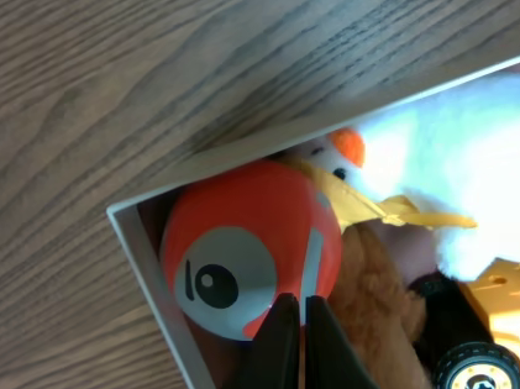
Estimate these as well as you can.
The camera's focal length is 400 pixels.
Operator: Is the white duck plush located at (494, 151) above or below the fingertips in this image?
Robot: In the image, the white duck plush located at (494, 151) is above the fingertips.
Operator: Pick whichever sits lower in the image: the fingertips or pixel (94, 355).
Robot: Pixel (94, 355) is lower in the image.
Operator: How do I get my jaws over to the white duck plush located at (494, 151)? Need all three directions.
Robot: 6.6 cm right, 1.8 cm up and 5.5 cm forward.
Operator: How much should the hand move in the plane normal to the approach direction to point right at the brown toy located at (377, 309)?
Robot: To center the brown toy located at (377, 309) on the tool axis, the gripper moves 2.8 cm right and 4.0 cm down.
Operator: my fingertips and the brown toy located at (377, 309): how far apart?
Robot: The brown toy located at (377, 309) is 6.3 cm away.
